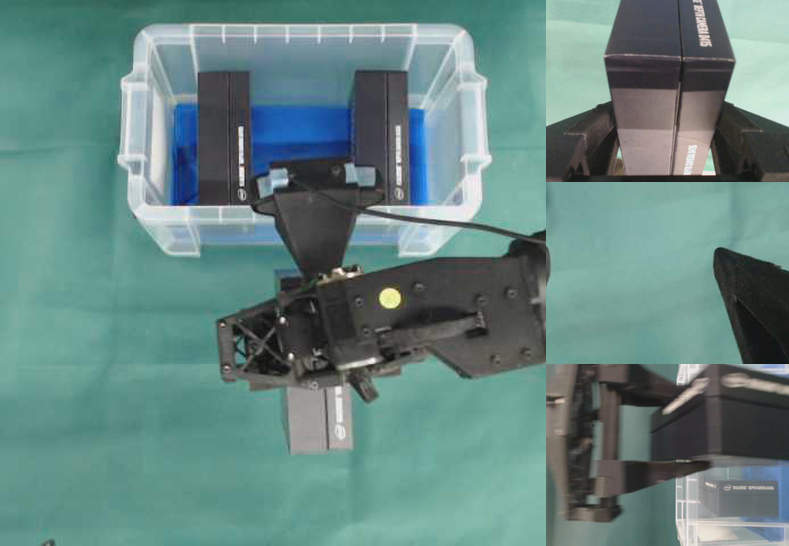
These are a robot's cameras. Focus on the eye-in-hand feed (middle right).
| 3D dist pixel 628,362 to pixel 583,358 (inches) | 2.1 |
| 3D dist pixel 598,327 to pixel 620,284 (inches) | 2.4 |
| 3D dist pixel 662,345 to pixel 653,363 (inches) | 1.1 |
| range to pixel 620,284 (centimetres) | 47.6 |
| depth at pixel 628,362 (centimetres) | 53.6 |
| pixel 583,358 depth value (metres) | 0.521 |
